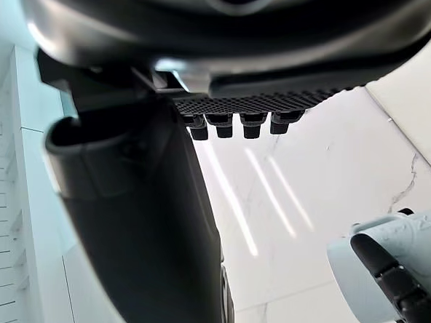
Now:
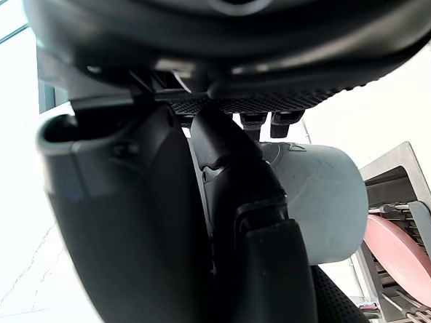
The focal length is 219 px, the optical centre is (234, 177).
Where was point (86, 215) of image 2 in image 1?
on the gripper
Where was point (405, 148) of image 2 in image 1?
out of view
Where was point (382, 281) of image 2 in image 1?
out of view
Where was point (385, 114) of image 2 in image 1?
out of view
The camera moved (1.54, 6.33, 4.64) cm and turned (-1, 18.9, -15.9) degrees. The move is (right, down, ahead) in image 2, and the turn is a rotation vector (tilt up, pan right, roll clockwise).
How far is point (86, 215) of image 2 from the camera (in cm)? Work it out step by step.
Same point in image 1: it moves with the camera, so can't triangulate
Estimated depth ≈ 4.6 cm
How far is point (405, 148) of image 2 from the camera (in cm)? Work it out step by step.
Same point in image 1: out of view, so can't triangulate
Estimated depth ≈ 25.2 cm
